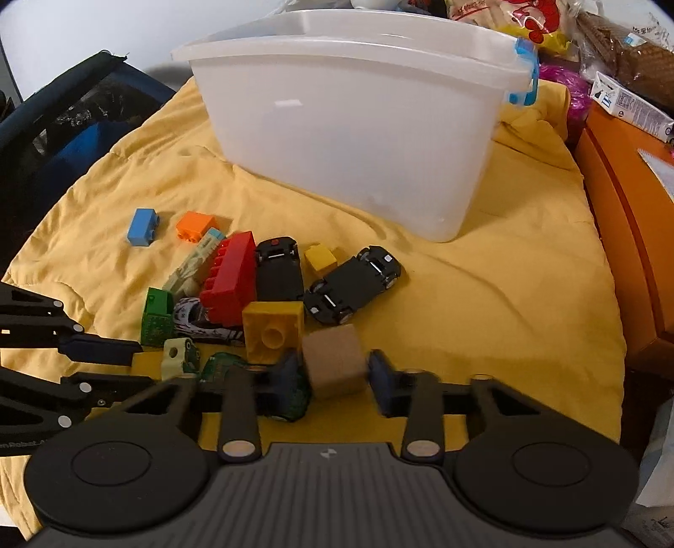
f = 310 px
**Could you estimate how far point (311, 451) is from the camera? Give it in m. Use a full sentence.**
Point (311, 451) lies at roughly 0.056 m from the camera.

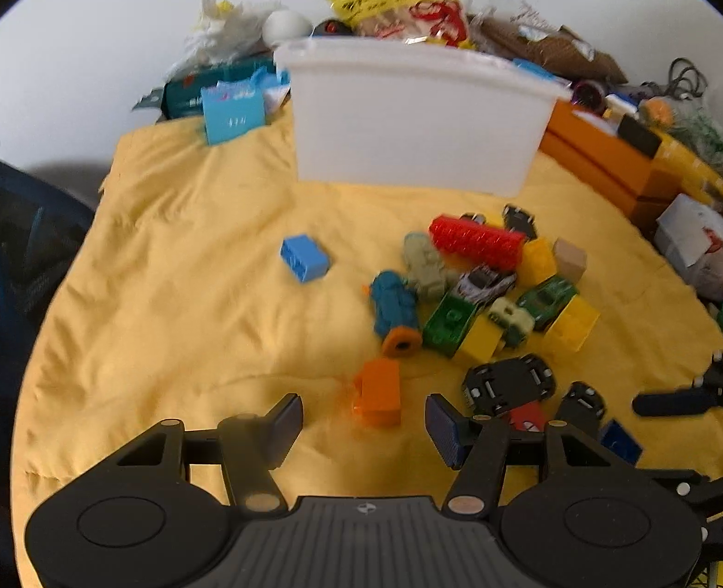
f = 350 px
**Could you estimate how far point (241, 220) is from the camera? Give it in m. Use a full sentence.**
Point (241, 220) lies at roughly 0.267 m from the camera.

